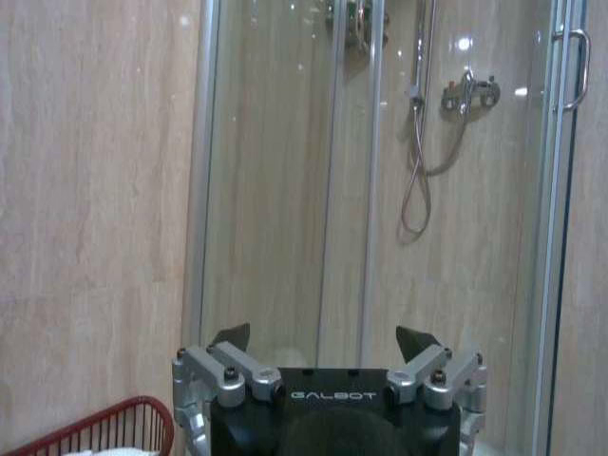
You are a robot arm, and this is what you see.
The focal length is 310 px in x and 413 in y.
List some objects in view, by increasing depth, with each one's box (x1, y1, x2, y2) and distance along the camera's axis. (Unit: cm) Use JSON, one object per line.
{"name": "red wire basket", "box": [4, 396, 174, 456], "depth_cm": 72.9}
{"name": "glass shower door", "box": [201, 0, 337, 366], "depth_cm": 74.2}
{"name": "silver shower hose", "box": [401, 104, 469, 243], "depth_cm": 76.5}

